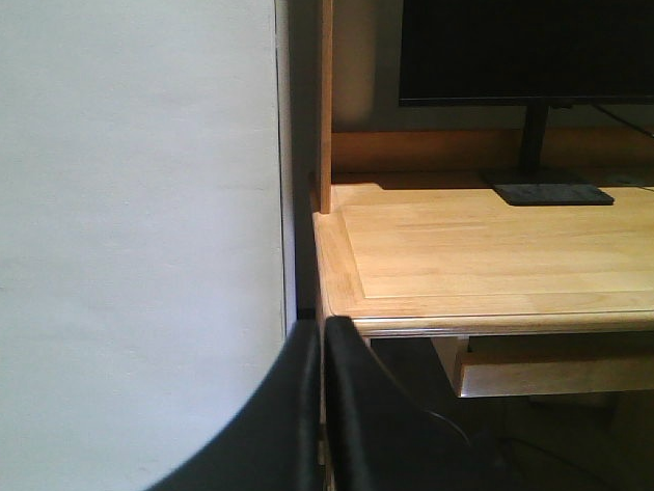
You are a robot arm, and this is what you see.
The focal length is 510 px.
Operator: Is the surface at (207, 195) or the surface at (575, 285) the nearer one?
[A] the surface at (575, 285) [B] the surface at (207, 195)
Robot: A
Operator: Say which is nearer to the lens: the surface at (346, 63) or the desk at (495, 248).
[A] the surface at (346, 63) [B] the desk at (495, 248)
Robot: B
Operator: How far is the white wall at (133, 206) from where the picture was taken?
[A] 1200 mm [B] 781 mm
Robot: B
Operator: Who's farther from the camera here, the surface at (539, 275) or the surface at (620, 146)?
[A] the surface at (539, 275) [B] the surface at (620, 146)
Robot: B
Operator: What's the depth of the surface at (458, 392) in this frame?
[A] 167 mm [B] 593 mm [C] 315 mm
Robot: B
Operator: Camera-to-surface at (265, 321) range?
[A] 884 mm [B] 451 mm
Robot: A
Operator: I want to know how far the desk at (495, 248) is from the white wall at (133, 206).
[A] 531 mm [B] 920 mm
Robot: A
